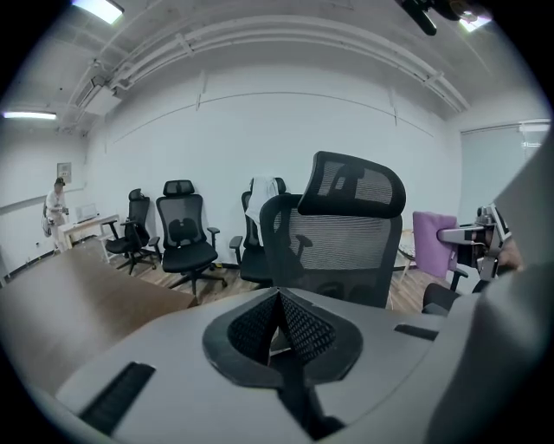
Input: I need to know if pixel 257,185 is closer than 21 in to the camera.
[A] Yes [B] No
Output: [B]
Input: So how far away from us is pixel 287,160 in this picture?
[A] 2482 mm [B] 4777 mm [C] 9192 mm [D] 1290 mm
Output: [D]
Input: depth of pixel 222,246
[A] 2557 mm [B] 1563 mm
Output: [B]
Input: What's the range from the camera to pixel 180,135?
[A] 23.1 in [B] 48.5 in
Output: [B]
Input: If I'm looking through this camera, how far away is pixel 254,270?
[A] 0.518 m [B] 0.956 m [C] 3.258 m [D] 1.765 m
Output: [B]
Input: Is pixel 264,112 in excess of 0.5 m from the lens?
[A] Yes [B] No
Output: [A]
